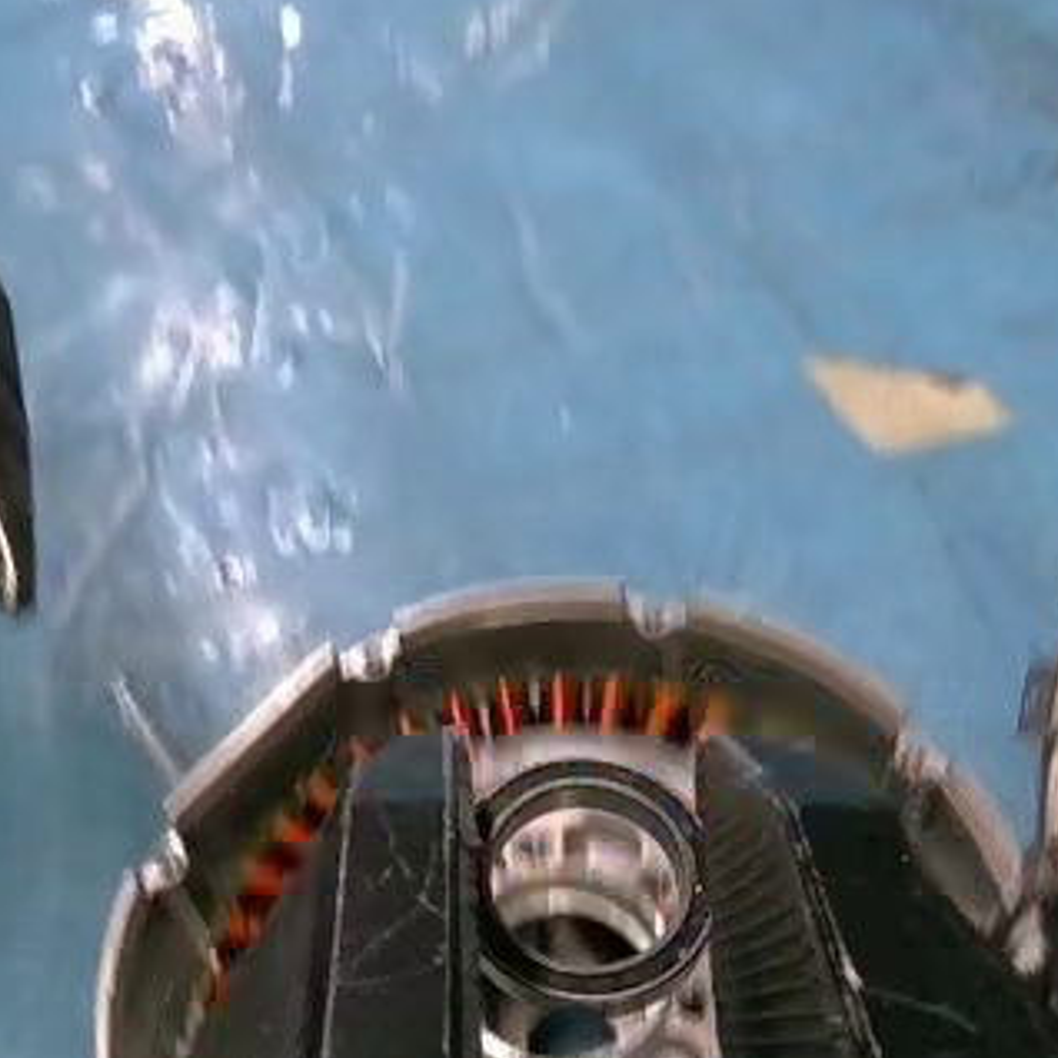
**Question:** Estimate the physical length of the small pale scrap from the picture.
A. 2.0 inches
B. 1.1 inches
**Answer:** B

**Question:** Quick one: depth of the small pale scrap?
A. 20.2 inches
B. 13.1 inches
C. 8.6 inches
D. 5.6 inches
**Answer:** C

